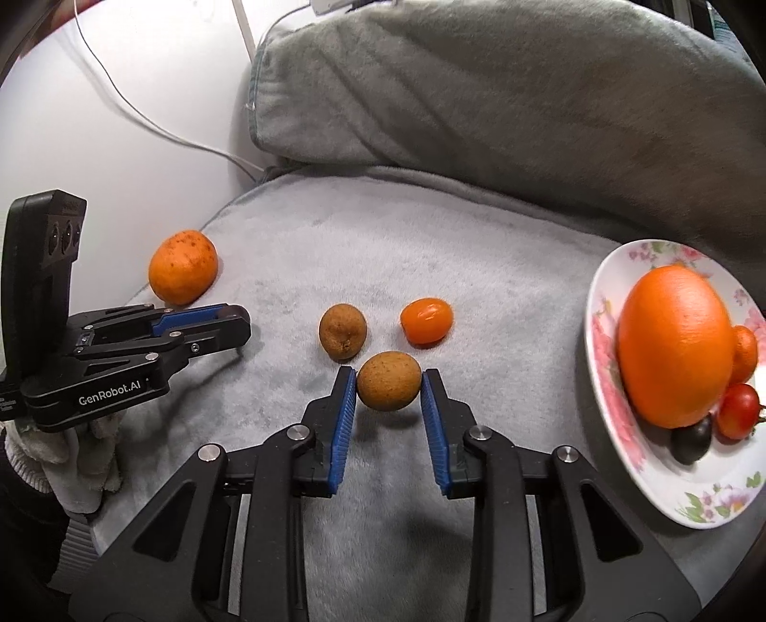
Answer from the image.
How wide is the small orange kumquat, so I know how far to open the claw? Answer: Edge to edge, the small orange kumquat spans 0.028 m.
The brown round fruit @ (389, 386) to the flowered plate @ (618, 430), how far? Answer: A straight line from the brown round fruit to the flowered plate would be 0.094 m long.
